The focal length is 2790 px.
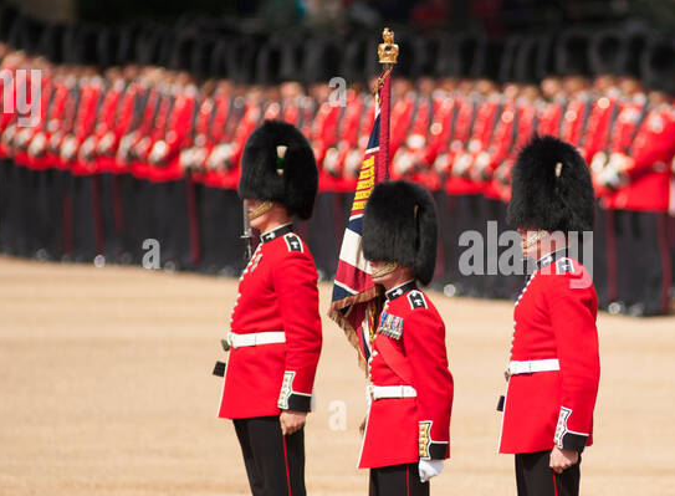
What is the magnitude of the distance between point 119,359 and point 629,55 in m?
4.68

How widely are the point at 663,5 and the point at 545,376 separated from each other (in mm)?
30791

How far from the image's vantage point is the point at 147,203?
21190mm

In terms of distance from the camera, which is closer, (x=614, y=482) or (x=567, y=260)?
(x=567, y=260)

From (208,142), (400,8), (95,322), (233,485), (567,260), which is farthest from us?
(400,8)

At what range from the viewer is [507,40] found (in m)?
19.8

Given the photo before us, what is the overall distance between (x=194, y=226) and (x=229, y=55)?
133 cm

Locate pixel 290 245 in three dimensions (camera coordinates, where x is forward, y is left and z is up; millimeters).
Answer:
(9190, 155, 8)

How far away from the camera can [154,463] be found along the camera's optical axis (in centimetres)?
1204

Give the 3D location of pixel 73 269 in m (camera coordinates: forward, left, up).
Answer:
(21.01, 1.96, -0.16)

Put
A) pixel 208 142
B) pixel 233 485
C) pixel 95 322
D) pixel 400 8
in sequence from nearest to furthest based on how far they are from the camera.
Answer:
pixel 233 485 → pixel 95 322 → pixel 208 142 → pixel 400 8

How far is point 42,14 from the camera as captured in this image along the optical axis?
3231 cm

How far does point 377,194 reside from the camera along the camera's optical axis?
8.47 meters

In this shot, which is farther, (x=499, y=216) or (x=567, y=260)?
(x=499, y=216)

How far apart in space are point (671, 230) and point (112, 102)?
5.06 m

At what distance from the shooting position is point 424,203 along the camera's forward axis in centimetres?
845

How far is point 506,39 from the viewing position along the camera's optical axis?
19942 mm

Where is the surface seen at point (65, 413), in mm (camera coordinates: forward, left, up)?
(13447, 1300, -792)

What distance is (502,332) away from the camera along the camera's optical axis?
1670 centimetres

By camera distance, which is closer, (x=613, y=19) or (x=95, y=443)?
(x=95, y=443)

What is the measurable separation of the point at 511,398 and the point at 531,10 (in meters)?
30.5

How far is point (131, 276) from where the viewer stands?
67.4 feet

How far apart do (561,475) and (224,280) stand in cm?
1224
